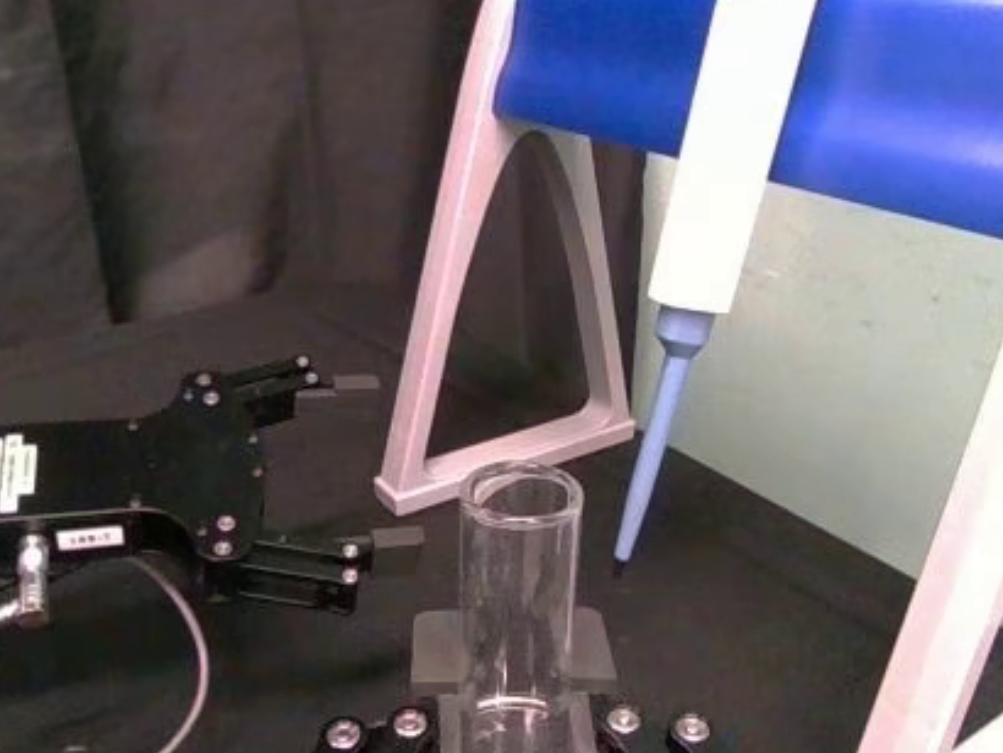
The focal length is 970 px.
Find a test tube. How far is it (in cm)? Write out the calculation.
Location: (519, 504)
Edge pixels: (466, 649), (568, 649)
Size in pixels = 568 − 466 = 102 px
Physical size ≈ 1.5 cm
Distance = focal length × physical size / size in pixels = 970 × 1.5 / 102 = 14.3 cm
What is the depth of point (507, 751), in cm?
14.4
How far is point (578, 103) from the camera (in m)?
0.410
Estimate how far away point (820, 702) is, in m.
0.392
